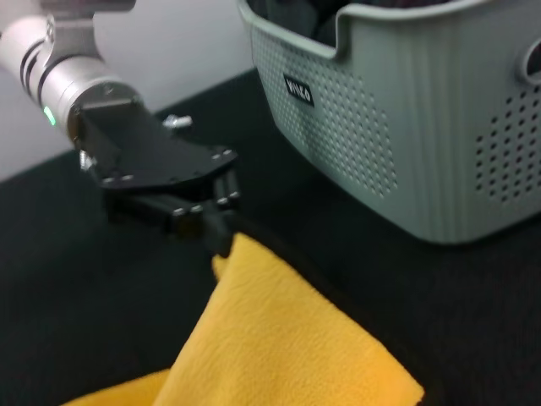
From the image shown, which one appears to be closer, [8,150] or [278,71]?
[278,71]

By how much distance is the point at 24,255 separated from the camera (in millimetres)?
541

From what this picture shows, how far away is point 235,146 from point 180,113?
162 mm

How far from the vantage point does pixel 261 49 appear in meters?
0.51

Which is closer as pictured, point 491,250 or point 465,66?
point 465,66

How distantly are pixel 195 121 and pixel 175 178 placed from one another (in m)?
0.40

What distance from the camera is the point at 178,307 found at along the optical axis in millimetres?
425

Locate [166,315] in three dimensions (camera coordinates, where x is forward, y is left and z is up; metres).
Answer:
(0.421, 0.089, -0.091)

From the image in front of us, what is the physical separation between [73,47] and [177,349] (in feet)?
0.81

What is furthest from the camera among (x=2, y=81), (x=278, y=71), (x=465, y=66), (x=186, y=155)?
(x=2, y=81)

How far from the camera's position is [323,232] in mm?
458

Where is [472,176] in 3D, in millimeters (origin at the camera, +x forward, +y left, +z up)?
(354, -135, 19)

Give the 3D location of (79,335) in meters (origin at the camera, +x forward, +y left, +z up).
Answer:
(0.427, 0.163, -0.108)

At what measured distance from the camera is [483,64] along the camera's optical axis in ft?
0.99

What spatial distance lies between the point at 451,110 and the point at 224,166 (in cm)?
14.9

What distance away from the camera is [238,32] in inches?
31.29

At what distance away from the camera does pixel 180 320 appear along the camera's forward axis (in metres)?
0.41

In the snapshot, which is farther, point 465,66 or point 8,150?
point 8,150

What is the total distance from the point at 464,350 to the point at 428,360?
0.02 meters

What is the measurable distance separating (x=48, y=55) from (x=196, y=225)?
0.646 ft

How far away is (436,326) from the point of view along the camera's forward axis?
0.35 meters

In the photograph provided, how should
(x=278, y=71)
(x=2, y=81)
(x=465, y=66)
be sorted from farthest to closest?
(x=2, y=81)
(x=278, y=71)
(x=465, y=66)

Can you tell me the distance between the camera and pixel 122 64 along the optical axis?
740 mm
